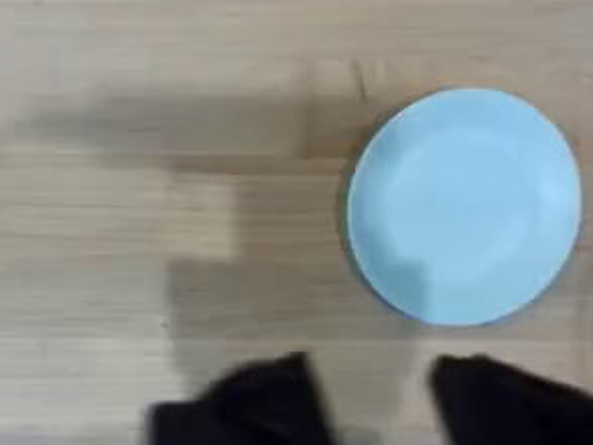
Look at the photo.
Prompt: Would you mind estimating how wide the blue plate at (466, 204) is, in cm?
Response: ~11.6 cm

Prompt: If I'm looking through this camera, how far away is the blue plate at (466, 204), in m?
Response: ~0.364 m

